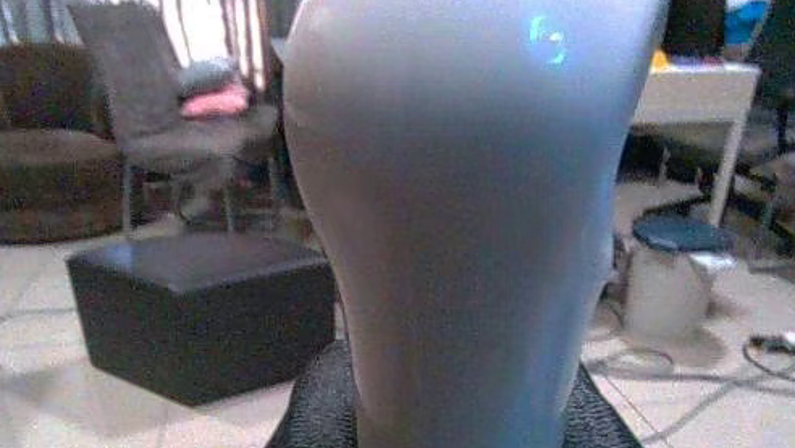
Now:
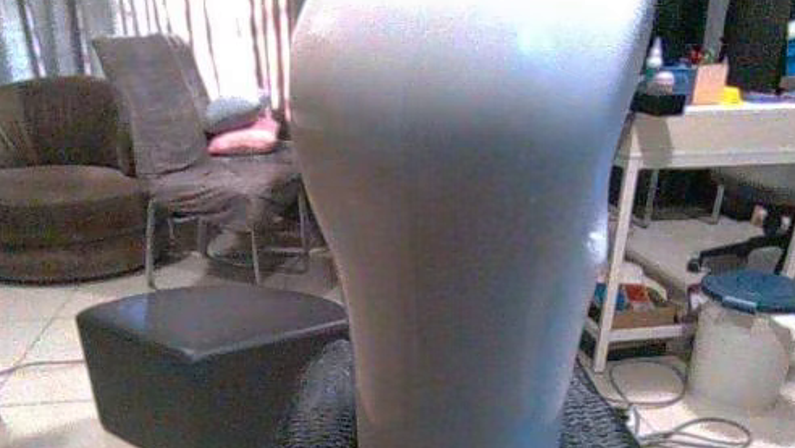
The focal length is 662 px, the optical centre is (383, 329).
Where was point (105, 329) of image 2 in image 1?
[95, 269]
